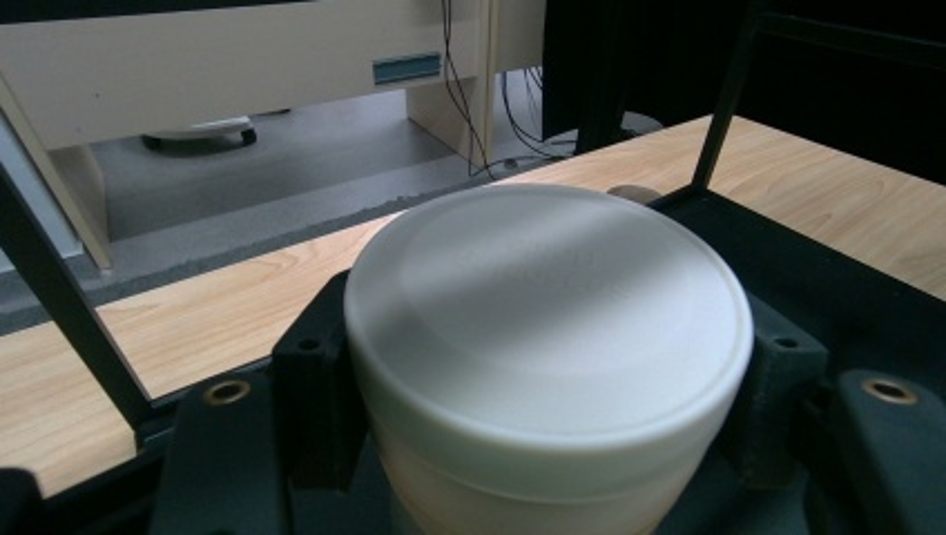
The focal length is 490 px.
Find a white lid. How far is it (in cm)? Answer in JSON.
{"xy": [549, 322], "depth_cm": 6.7}
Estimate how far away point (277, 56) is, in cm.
124.1
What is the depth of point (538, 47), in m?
1.602
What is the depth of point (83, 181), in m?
1.373
